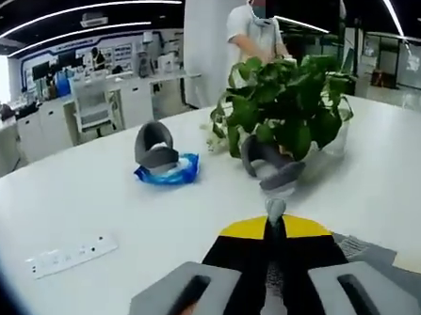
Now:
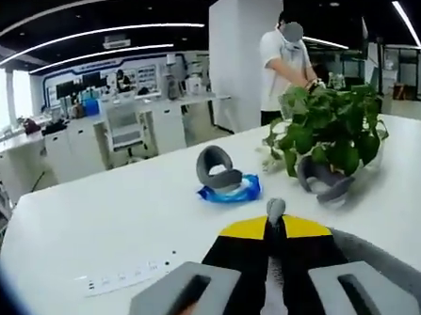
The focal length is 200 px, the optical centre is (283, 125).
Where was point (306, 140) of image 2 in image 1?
[251, 116]
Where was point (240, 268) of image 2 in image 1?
on the gripper
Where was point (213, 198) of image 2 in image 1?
[149, 180]
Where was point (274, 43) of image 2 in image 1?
[242, 18]
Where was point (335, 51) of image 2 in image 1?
[315, 34]
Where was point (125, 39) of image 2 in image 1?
[103, 16]
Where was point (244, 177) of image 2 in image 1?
[183, 156]
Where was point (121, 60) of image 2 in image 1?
[98, 39]
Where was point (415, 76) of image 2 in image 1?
[395, 65]
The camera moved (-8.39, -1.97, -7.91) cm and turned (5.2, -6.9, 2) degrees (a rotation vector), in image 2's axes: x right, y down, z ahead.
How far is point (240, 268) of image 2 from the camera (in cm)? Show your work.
In image 1: it moves with the camera, so can't triangulate
Depth ≈ 5.7 cm
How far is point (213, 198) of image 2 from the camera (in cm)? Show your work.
In image 1: (149, 180)
Lens distortion: too large to triangulate
Depth ≈ 49.5 cm
